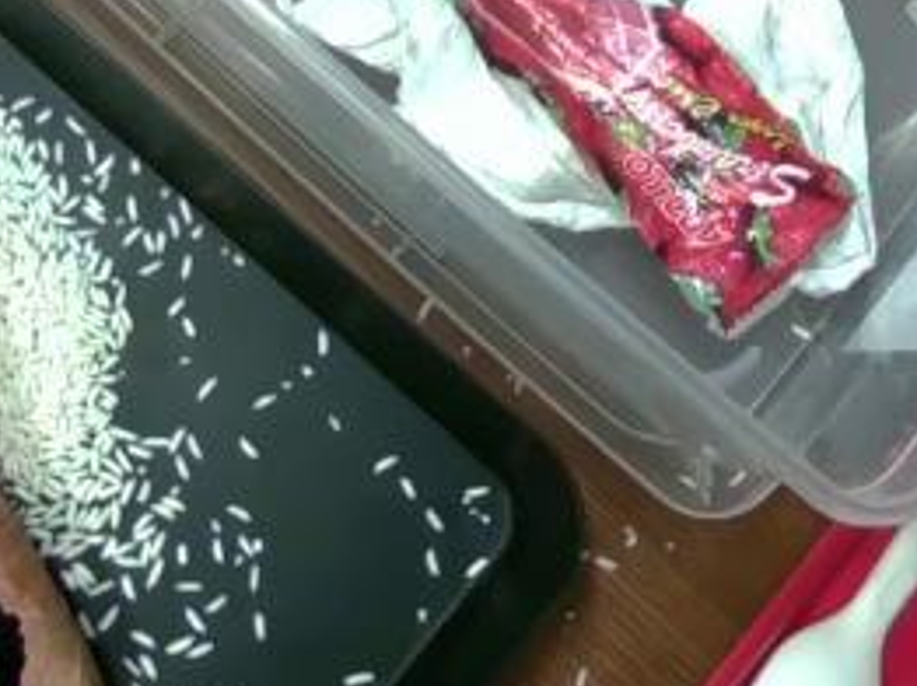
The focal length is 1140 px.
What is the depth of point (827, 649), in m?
0.30
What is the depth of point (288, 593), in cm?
28.4
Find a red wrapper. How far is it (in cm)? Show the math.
Location: (677, 127)
Edges: (571, 135), (687, 23)
Apparent size = sqrt((687 - 571)**2 + (135 - 23)**2) = 161 px
True size ~ 4.5 cm
Distance = focal length * true size / apparent size = 1140 * 4.5 / 161 = 31.9 cm
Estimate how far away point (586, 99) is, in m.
0.30
